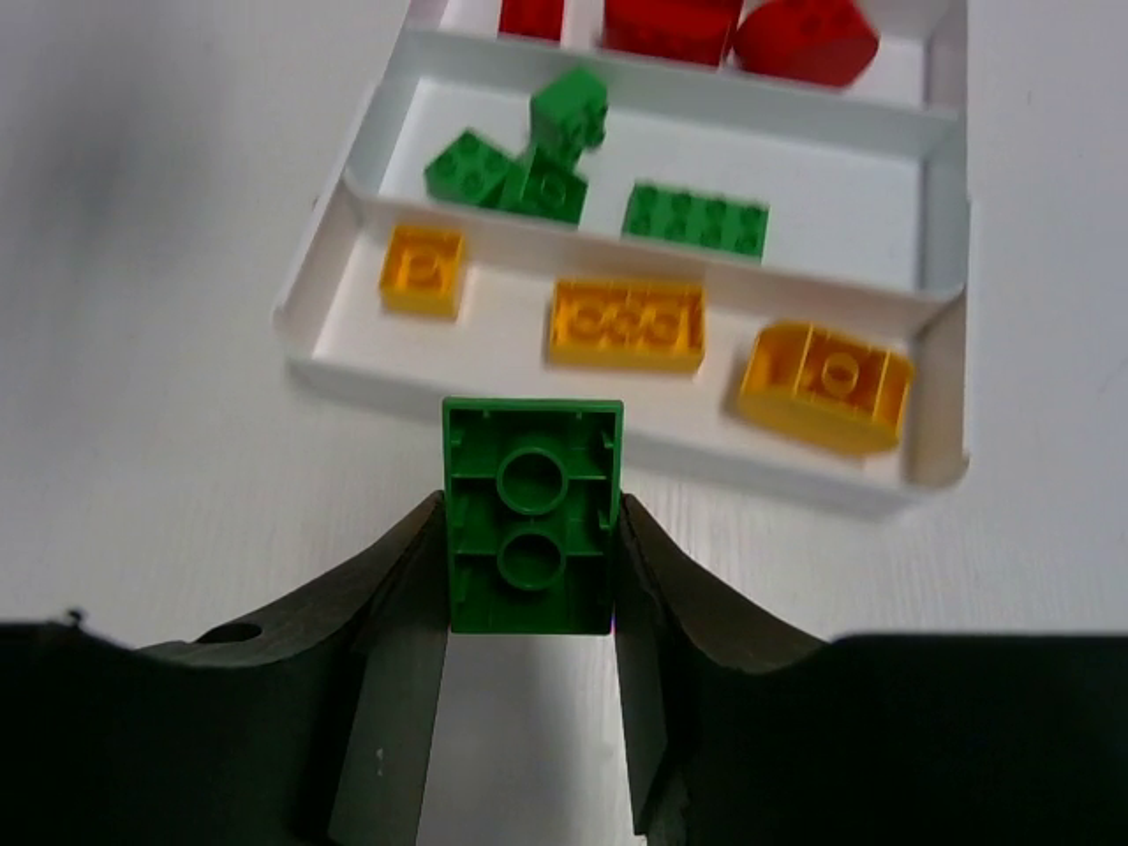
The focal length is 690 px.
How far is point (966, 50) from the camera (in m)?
0.319
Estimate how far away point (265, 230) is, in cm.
32.7
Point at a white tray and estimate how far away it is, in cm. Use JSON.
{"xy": [859, 171], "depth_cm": 33.6}
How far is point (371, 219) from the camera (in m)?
0.305
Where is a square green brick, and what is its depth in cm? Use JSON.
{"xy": [541, 189], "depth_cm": 29.5}
